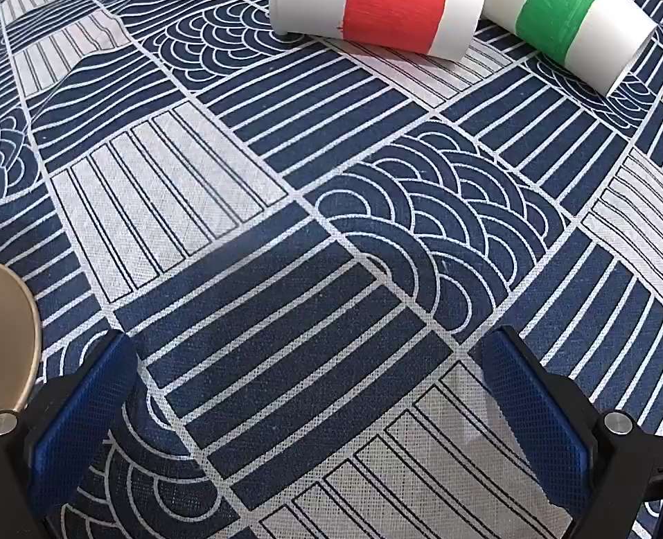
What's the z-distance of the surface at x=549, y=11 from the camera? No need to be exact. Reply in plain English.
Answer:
The surface at x=549, y=11 is at a depth of 16 cm.
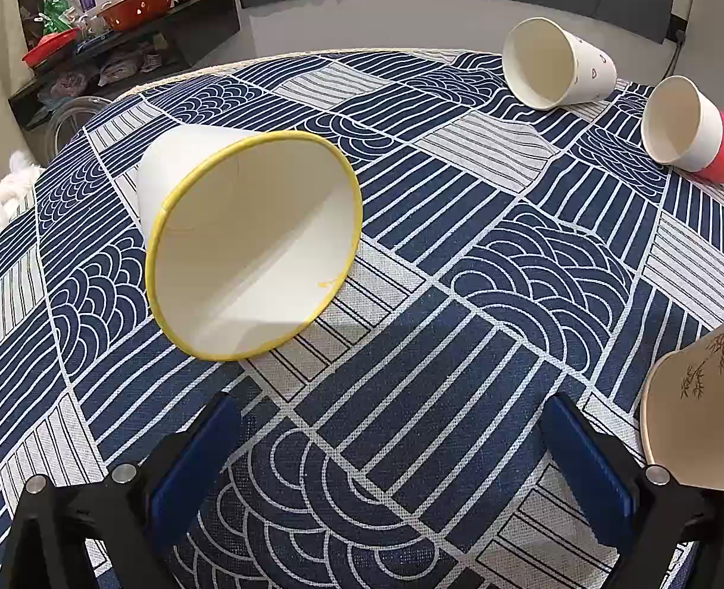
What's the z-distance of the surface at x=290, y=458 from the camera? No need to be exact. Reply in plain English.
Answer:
The surface at x=290, y=458 is at a depth of 11 cm.
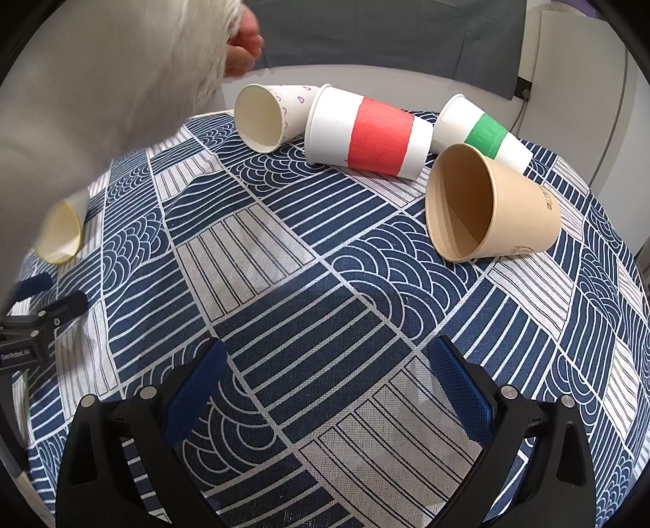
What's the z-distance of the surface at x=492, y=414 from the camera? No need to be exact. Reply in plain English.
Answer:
The surface at x=492, y=414 is at a depth of 5 cm.
